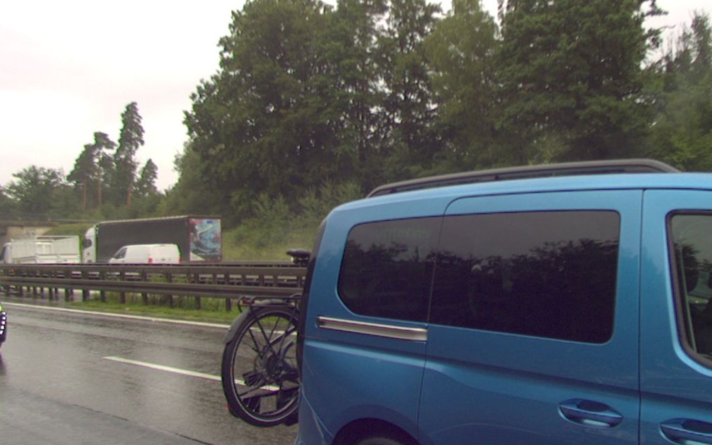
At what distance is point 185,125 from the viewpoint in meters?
74.6

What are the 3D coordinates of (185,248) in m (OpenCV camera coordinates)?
(-8.13, 1.22, 33.20)

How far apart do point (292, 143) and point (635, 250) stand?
6367 cm

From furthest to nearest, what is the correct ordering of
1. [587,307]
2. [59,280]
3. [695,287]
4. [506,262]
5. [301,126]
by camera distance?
1. [301,126]
2. [59,280]
3. [506,262]
4. [587,307]
5. [695,287]

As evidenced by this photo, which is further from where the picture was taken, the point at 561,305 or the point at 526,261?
the point at 526,261

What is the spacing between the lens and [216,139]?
78.2 metres

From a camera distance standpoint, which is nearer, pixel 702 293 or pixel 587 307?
pixel 702 293

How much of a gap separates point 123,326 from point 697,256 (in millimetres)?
19200

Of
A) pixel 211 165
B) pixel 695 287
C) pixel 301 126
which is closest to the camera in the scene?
pixel 695 287

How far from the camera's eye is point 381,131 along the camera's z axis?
68902 millimetres

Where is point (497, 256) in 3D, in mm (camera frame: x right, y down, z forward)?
(581, 138, 2795)

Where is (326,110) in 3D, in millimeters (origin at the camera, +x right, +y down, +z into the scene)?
(-2808, -10698, 67891)

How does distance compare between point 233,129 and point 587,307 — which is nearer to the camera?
point 587,307

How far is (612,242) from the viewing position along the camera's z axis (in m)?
2.43

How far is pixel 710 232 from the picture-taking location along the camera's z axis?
2205 mm

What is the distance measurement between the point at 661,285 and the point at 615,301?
8.7 inches

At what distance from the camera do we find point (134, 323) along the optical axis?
1603 centimetres

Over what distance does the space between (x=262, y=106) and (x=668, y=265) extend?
68.6m

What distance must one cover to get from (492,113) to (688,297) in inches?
2112

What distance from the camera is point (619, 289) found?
246 centimetres

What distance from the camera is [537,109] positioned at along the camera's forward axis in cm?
4319

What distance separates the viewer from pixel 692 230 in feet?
7.39

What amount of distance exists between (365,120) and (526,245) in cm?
6672
